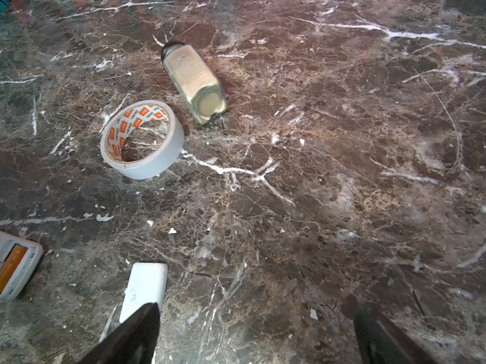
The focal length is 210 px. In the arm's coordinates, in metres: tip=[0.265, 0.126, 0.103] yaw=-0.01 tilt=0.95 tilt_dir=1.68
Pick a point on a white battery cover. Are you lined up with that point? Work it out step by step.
White battery cover: pixel (145, 285)
Spot straight below the gripper: (271, 313)
Offset right in the image ≈ -0.113 m
Offset up in the image ≈ 0.021 m
Image right, in the arm's axes = (cos(yaw), sin(yaw)) = (cos(-0.01), sin(-0.01)) = (1.000, -0.010)
Image up, in the arm's axes = (-sin(yaw), cos(yaw)) = (0.010, 1.000)
Move = offset right × image right + offset up × image up = -0.113 × (1.000, -0.010) + 0.021 × (0.010, 1.000) = (-0.113, 0.022) m
Goal = tip + move = (0.265, 0.126) + (-0.113, 0.022) = (0.152, 0.148) m
Length of the move = √((-0.113)² + 0.022²) = 0.115 m
Lined up (within 0.02 m)? 0.115 ≥ 0.02, so no
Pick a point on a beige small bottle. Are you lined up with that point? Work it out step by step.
Beige small bottle: pixel (194, 82)
Spot straight below the gripper: (271, 313)
Offset right in the image ≈ -0.071 m
Offset up in the image ≈ 0.209 m
Image right, in the arm's axes = (cos(yaw), sin(yaw)) = (cos(-0.01), sin(-0.01)) = (1.000, -0.010)
Image up, in the arm's axes = (-sin(yaw), cos(yaw)) = (0.010, 1.000)
Move = offset right × image right + offset up × image up = -0.071 × (1.000, -0.010) + 0.209 × (0.010, 1.000) = (-0.069, 0.210) m
Goal = tip + move = (0.265, 0.126) + (-0.069, 0.210) = (0.196, 0.336) m
Length of the move = √((-0.069)² + 0.210²) = 0.221 m
Lined up (within 0.02 m)? 0.221 ≥ 0.02, so no
